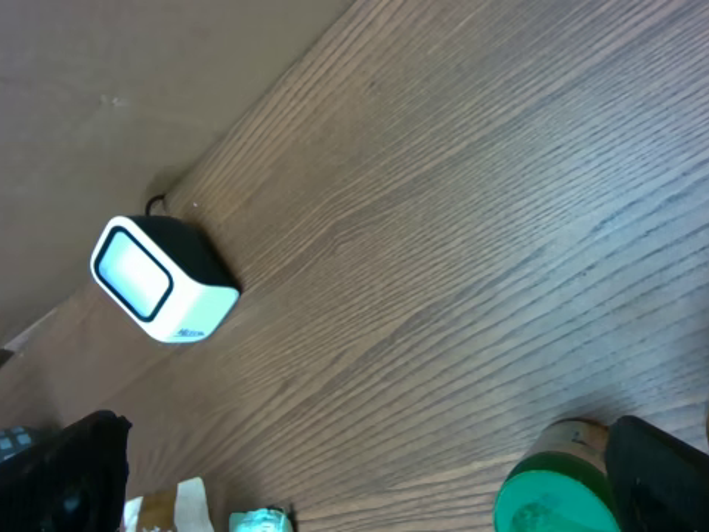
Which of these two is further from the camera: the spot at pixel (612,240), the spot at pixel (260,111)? the spot at pixel (260,111)
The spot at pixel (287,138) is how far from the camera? around 446 millimeters
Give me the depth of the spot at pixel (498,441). around 339 millimeters
